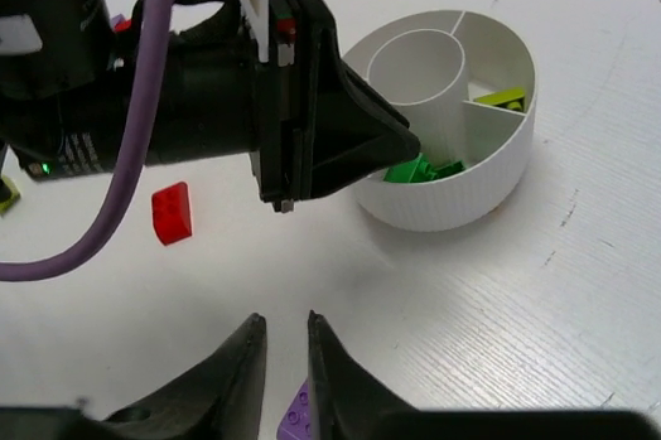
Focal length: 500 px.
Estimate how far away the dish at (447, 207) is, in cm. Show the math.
Physical size ≈ 15.8 cm
Edges: (437, 10), (450, 228)
Size in the image = √((450 − 437)² + (228 − 10)²) = 218 px
Distance from the camera = focal length × physical size ÷ size in the image = 500 × 15.8 ÷ 218 = 36.2 cm
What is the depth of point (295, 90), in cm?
21.7
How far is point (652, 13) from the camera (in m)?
0.40
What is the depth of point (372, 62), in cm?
32.7
